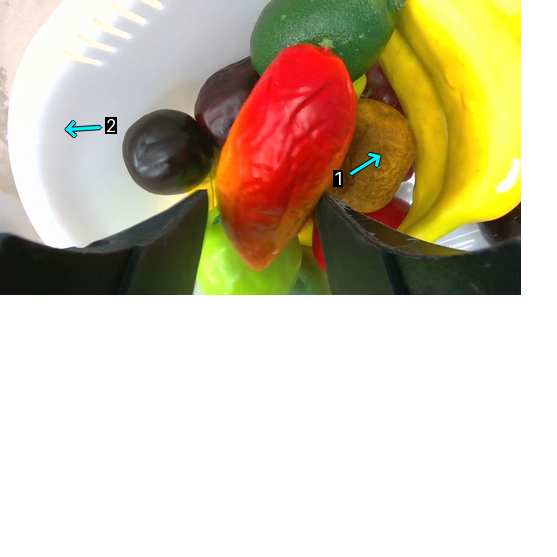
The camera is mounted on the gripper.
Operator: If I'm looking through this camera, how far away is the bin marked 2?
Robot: The depth is 15.4 cm.
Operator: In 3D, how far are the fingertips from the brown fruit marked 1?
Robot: 6.7 cm, roughly.
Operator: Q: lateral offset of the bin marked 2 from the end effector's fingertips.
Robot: Probably 11.3 cm left.
